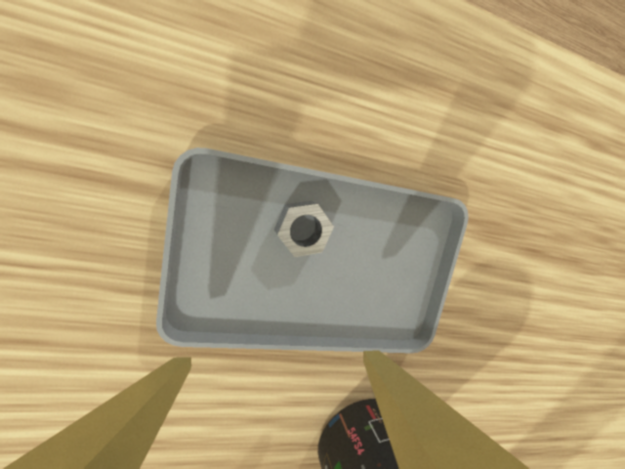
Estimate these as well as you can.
nearer to lens (point (468, 403) / the tray near (306, 297)) - the tray near (306, 297)
the nut near (318, 233) camera distance - 16.4 centimeters
point (370, 104) distance from lens - 16.7 centimeters
point (194, 177) range from camera - 15.0 centimeters
measured distance the nut near (318, 233) to the tray near (306, 297) - 4.2 centimeters
